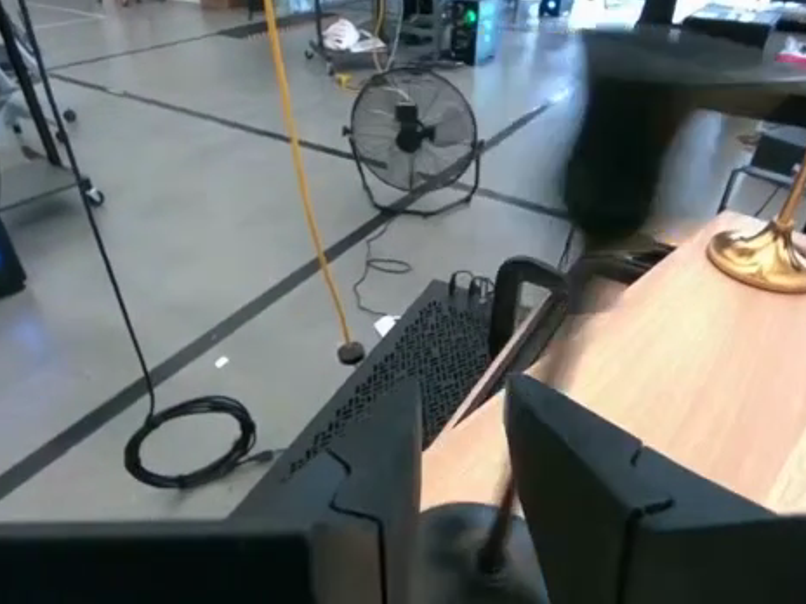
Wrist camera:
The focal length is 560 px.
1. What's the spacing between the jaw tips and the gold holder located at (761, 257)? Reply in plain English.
The distance from the fingertips to the gold holder located at (761, 257) is 12.4 inches.
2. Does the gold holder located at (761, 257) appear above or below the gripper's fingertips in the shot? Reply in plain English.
The gold holder located at (761, 257) appears above the gripper's fingertips in the shot.
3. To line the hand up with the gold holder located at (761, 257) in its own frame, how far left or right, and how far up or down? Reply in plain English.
The sideways and vertical offset from the gripper's axis to the gold holder located at (761, 257) is 8.1 inches to the right and 1.5 inches down.
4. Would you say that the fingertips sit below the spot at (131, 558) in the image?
No.
